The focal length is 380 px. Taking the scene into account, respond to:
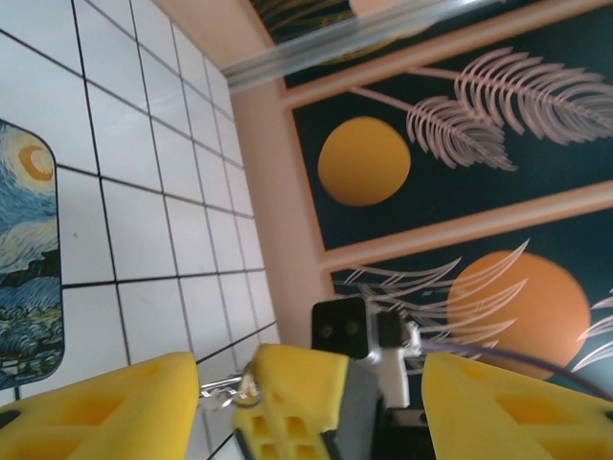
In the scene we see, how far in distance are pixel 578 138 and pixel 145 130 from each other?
2.310ft

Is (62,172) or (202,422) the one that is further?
(202,422)

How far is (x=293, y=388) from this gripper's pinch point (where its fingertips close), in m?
0.058

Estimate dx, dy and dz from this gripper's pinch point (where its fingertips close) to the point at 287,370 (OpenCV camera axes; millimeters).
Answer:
(-8, 21, 57)

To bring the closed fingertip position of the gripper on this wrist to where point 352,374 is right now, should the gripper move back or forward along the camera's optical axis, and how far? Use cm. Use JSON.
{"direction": "forward", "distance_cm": 6.9}

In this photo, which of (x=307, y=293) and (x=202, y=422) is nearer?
(x=202, y=422)

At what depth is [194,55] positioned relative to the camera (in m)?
0.643

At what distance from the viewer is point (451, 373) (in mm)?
78

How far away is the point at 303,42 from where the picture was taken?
2.511 feet

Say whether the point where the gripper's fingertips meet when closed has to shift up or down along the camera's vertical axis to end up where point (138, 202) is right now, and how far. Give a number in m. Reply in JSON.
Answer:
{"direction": "up", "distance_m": 0.065}

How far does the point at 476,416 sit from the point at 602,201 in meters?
0.755

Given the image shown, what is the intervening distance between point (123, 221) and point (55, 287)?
0.185 metres

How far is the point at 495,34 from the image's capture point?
2.310ft

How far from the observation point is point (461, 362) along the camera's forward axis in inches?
3.26

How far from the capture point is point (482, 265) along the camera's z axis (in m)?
0.684

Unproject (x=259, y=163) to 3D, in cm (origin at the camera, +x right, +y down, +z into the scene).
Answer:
(-9.5, -14.3, 78.9)

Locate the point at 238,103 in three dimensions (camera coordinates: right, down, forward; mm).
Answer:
(-138, -270, 798)

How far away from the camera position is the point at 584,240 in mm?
646

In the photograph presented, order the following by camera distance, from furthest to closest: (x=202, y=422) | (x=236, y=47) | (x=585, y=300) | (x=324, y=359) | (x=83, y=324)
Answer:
(x=236, y=47)
(x=585, y=300)
(x=202, y=422)
(x=83, y=324)
(x=324, y=359)

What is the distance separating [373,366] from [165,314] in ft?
0.830

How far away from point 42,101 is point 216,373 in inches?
13.38

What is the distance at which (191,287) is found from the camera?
45.7cm

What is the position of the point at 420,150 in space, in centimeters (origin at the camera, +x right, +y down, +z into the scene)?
(22.2, -15.6, 72.6)

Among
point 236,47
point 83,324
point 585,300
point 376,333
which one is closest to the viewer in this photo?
point 376,333

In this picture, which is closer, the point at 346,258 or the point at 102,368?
the point at 102,368

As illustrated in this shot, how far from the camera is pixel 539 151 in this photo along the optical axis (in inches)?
26.48

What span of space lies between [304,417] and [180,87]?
53.6 cm
